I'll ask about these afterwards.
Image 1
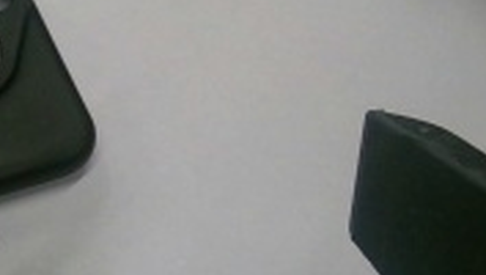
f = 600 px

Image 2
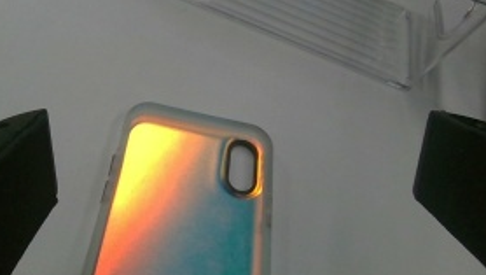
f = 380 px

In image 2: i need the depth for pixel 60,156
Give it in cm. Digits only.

16.6

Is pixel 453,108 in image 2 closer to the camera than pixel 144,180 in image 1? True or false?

false

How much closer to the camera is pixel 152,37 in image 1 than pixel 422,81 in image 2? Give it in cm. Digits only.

6.6

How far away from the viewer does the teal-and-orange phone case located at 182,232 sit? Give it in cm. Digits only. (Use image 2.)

16.7

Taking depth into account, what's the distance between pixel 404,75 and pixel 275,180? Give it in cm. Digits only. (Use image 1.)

9.2

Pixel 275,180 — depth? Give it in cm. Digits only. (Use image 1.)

20.2

